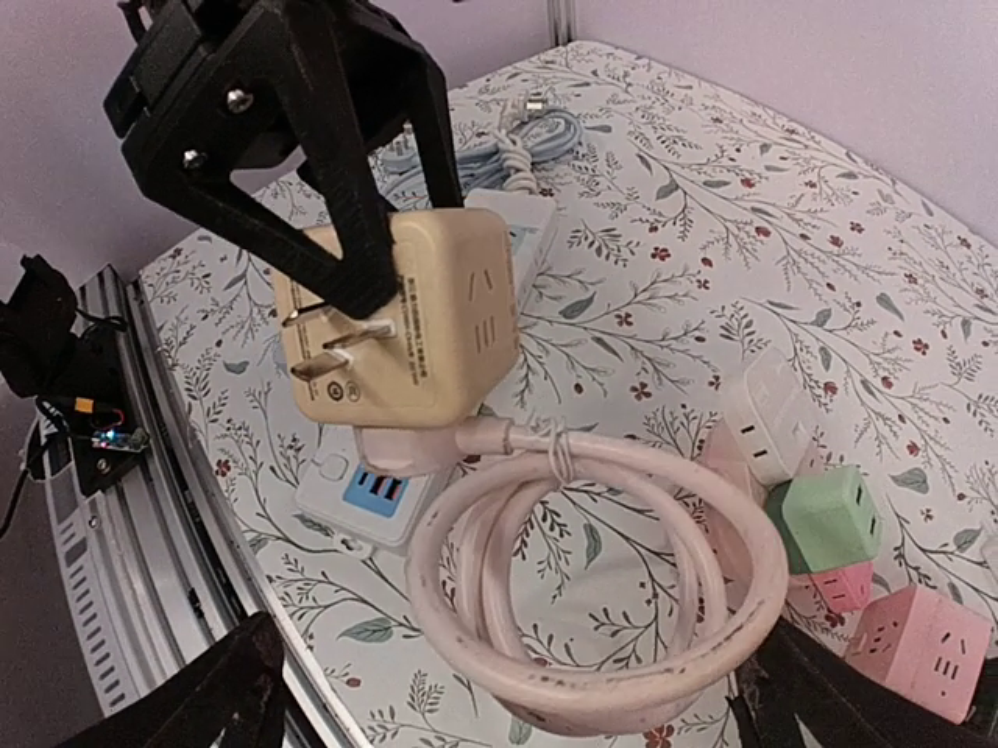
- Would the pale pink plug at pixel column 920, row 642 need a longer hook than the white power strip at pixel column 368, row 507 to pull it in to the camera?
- no
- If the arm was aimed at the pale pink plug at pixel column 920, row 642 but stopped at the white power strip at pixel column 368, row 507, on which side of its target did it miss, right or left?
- left
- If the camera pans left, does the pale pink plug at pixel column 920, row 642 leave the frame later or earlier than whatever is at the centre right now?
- earlier
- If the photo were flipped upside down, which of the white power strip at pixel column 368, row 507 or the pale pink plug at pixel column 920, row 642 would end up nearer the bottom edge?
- the white power strip
